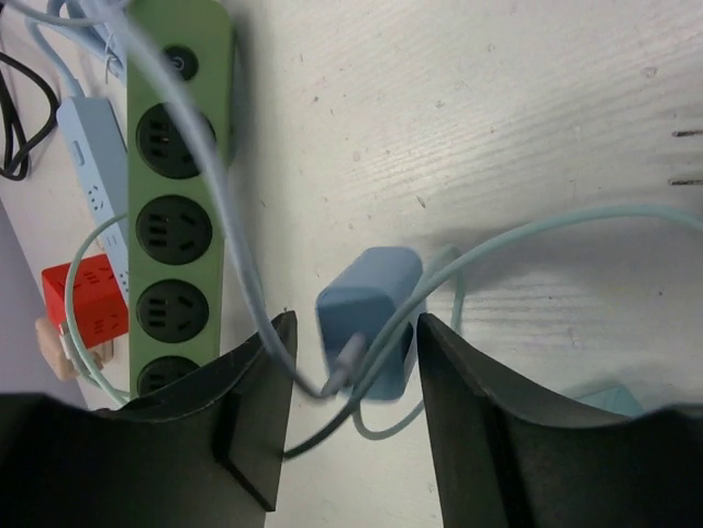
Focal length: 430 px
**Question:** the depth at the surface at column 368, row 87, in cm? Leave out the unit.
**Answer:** 18.6

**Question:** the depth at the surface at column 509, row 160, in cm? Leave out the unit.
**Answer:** 15.8

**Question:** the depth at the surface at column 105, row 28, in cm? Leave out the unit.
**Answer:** 25.9

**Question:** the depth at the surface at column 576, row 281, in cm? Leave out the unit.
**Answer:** 15.7

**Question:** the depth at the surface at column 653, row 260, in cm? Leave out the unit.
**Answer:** 13.9

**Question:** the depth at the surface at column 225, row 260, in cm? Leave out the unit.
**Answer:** 28.9

